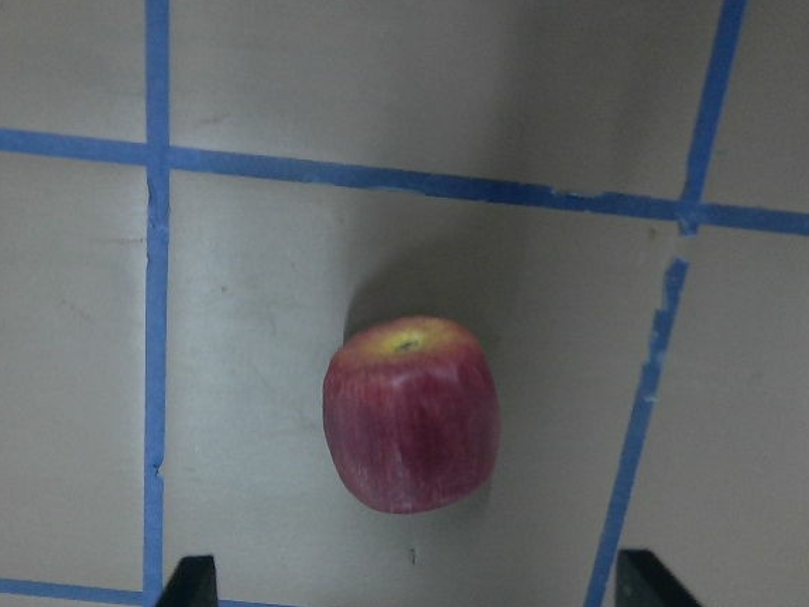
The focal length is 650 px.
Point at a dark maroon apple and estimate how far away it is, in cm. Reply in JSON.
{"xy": [408, 388], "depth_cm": 25.0}
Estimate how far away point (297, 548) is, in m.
0.351
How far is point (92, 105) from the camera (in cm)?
28.0
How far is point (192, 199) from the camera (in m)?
0.292
